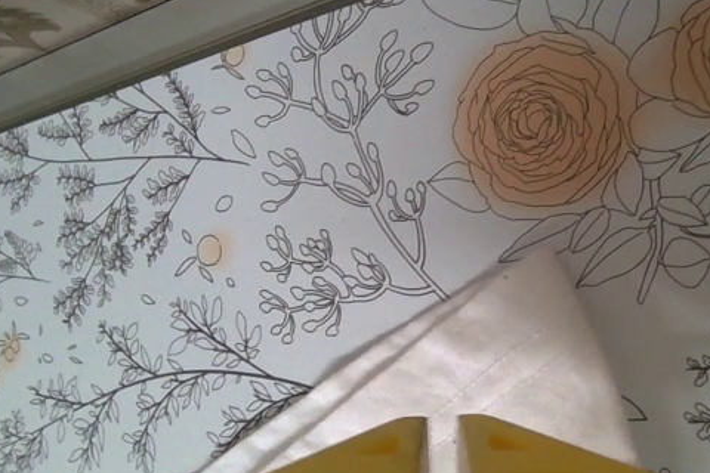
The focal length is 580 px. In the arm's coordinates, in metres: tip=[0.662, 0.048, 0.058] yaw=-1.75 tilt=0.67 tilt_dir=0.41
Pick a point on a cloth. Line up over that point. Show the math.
Cloth: pixel (509, 351)
Going straight down, the gripper lands at: (504, 402)
Offset right in the picture ≈ 0.002 m
Offset up in the picture ≈ 0.012 m
Picture right, in the arm's axes = (cos(yaw), sin(yaw)) = (cos(-1.75), sin(-1.75)) = (-0.178, -0.984)
Picture up, in the arm's axes = (-sin(yaw), cos(yaw)) = (0.984, -0.178)
Move = offset right * picture right + offset up * picture up = 0.002 * (-0.178, -0.984) + 0.012 * (0.984, -0.178) = (0.011, -0.004) m
Goal = tip + move = (0.662, 0.048) + (0.011, -0.004) = (0.673, 0.044) m
Distance to move = sqrt(0.011^2 + (-0.004)^2) = 0.012 m
Lined up already (within 0.02 m)? 0.012 < 0.02, so yes
